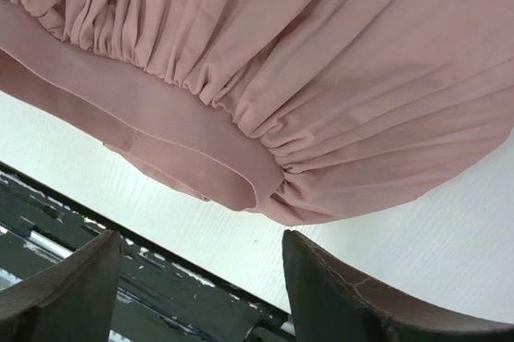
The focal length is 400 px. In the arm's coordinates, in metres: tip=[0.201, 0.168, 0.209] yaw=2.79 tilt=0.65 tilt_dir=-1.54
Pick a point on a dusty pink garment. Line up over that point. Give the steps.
Dusty pink garment: pixel (303, 91)
Going straight down, the gripper lands at: (259, 159)
Gap right in the image ≈ 0.027 m
Gap up in the image ≈ 0.047 m
Image right, in the arm's axes = (cos(yaw), sin(yaw)) = (cos(2.79), sin(2.79)) = (-0.939, 0.344)
Image up, in the arm's axes = (-sin(yaw), cos(yaw)) = (-0.344, -0.939)
Move = gap right · image right + gap up · image up = 0.027 · (-0.939, 0.344) + 0.047 · (-0.344, -0.939) = (-0.042, -0.035) m
Target = tip + move = (0.201, 0.168) + (-0.042, -0.035) = (0.159, 0.133) m
Length of the move = √((-0.042)² + (-0.035)²) = 0.055 m
Lined up to begin with (within 0.02 m)? 0.055 ≥ 0.02, so no
